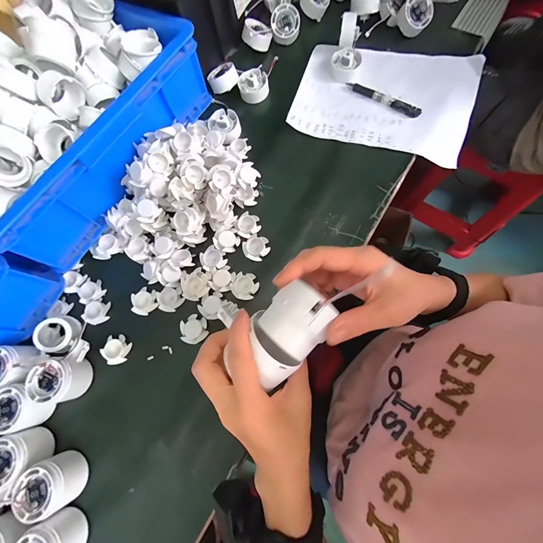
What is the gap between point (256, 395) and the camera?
19.5cm

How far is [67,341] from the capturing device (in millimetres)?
380

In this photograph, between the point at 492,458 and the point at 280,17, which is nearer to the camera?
the point at 492,458

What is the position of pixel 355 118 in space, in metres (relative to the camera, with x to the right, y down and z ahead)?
(0.144, -0.262, 0.448)

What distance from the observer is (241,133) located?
46.8 centimetres

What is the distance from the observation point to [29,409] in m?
0.33

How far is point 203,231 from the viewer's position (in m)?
0.42

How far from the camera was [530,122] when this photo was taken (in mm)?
576

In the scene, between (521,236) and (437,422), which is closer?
(437,422)

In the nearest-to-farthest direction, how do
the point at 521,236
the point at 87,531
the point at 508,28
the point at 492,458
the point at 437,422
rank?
the point at 492,458
the point at 437,422
the point at 87,531
the point at 508,28
the point at 521,236

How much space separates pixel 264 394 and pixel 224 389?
32mm

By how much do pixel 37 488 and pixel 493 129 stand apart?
1.06 metres

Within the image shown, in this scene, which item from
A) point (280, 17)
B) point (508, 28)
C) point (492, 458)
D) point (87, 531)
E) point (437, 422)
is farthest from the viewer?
point (508, 28)

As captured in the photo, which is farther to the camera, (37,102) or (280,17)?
(280,17)

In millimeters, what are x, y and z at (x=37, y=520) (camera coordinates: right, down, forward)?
(-265, 282, 296)

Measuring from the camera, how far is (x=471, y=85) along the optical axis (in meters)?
0.44

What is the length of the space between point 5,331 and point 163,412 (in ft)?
0.84

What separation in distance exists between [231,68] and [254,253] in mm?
347

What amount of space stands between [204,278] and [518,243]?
1250mm

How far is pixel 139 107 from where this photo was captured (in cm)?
37.7

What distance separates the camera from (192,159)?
1.268 feet

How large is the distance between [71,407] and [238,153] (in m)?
0.46

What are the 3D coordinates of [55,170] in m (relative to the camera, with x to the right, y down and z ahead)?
(-0.281, -0.131, 0.338)
